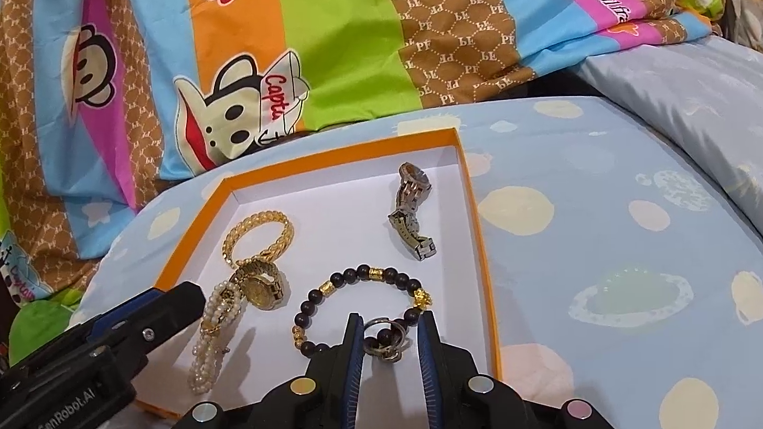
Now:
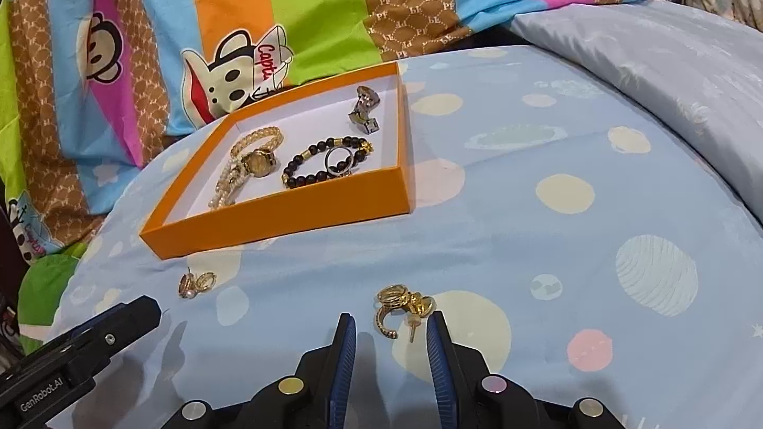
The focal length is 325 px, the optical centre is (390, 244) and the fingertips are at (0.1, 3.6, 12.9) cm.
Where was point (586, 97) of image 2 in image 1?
[697, 208]
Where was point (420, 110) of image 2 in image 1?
[494, 219]
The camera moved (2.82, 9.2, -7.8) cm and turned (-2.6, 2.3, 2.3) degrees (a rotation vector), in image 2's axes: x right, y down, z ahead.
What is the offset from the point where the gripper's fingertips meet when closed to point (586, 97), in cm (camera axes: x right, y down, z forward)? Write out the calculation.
In image 1: (697, 208)
Lens distortion: too large to triangulate
Depth by eye ≈ 23.1 cm
Right of the camera ≈ 17.5 cm
Down from the camera ≈ -13.2 cm
From the fingertips = (right, down, depth) - fingertips = (17.5, -13.2, 23.1) - (0.1, 3.6, 12.9) = (17.4, -16.8, 10.2) cm
If I closed now, would that point be between the fingertips? no
